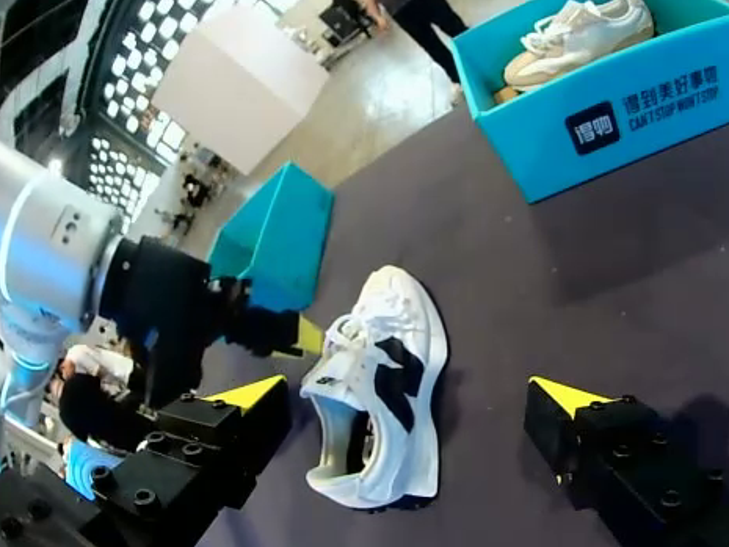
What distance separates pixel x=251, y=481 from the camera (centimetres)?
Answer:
7.9 centimeters
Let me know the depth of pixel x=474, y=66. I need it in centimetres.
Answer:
46.5 centimeters
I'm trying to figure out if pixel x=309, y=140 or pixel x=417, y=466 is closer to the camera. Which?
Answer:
Pixel x=417, y=466
